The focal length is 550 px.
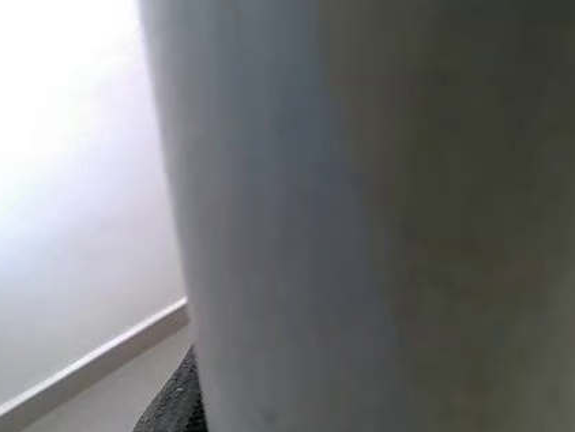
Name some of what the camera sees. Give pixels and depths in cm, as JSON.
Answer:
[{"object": "leg", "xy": [438, 224], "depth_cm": 5.0}]

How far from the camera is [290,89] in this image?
51 millimetres

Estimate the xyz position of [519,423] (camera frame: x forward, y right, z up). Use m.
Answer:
(0.057, 0.025, -0.022)

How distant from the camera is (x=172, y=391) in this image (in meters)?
0.072

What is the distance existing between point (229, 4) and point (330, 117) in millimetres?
14

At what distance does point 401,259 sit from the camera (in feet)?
0.171

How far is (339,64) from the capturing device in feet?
0.160

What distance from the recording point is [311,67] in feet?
0.163

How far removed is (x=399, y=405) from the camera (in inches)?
2.27

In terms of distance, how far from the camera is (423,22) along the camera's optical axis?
4.7 cm

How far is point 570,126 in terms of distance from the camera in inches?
1.88

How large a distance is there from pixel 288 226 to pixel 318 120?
0.035ft

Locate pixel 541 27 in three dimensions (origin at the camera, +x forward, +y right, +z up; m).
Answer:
(0.046, 0.022, 0.016)

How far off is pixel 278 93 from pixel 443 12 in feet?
0.053

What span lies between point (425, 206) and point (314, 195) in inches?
0.41
